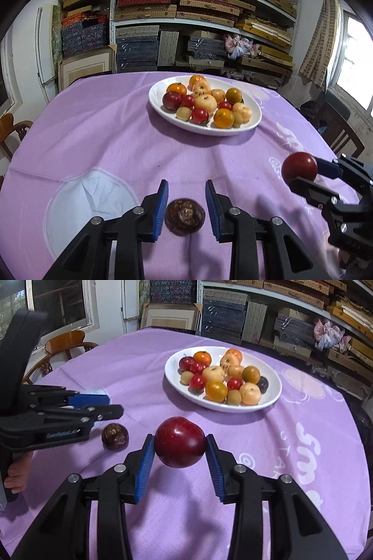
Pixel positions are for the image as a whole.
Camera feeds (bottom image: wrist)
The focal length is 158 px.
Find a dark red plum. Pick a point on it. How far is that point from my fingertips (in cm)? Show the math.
Where the fingertips would meet: pixel (180, 443), depth: about 12.9 cm
Dark red plum: pixel (180, 442), depth: about 11.2 cm
Forward = object depth - fingertip depth = 11.2 - 12.9 = -1.7 cm
Right of the fingertips: about 0.0 cm
Down from the fingertips: about -0.6 cm
Distance = sqrt(forward^2 + right^2 + down^2) = sqrt((-1.7)^2 + 0.0^2 + (-0.6)^2) = 1.8 cm
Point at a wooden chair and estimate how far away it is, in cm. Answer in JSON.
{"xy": [63, 343], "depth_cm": 83.6}
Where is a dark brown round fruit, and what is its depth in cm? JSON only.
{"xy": [115, 437], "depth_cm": 20.4}
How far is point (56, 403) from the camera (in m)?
0.15
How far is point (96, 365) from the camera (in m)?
0.42
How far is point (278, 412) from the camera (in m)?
0.26
